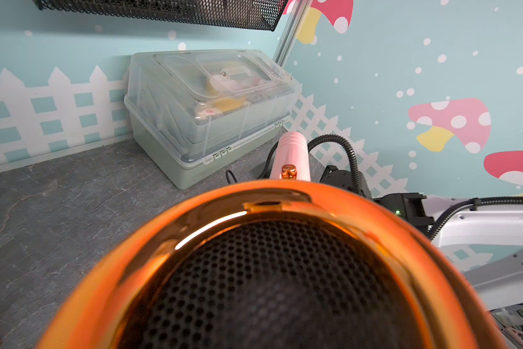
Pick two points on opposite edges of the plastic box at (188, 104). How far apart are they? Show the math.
Actual size ≈ 41.5 cm
Opposite edges: (134, 136), (269, 58)
Size in pixels = √((269 − 134)² + (136 − 58)²) = 156 px
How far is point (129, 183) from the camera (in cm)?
46.0
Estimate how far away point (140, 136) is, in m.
0.491
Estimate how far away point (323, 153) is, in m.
0.852
